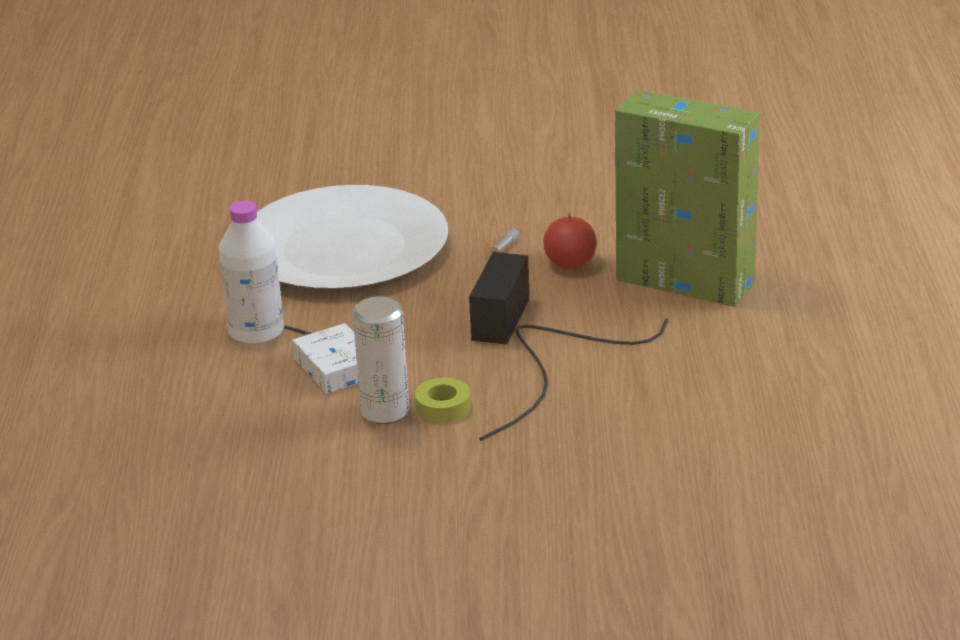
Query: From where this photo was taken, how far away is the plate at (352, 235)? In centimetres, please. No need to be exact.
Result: 275 cm
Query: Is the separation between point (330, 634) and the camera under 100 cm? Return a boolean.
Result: False
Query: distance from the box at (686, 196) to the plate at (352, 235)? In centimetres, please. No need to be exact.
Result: 45 cm
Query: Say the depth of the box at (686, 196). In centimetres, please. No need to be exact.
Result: 253 cm
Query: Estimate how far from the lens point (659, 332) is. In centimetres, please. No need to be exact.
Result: 253 cm
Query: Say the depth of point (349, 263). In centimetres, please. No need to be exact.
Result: 269 cm
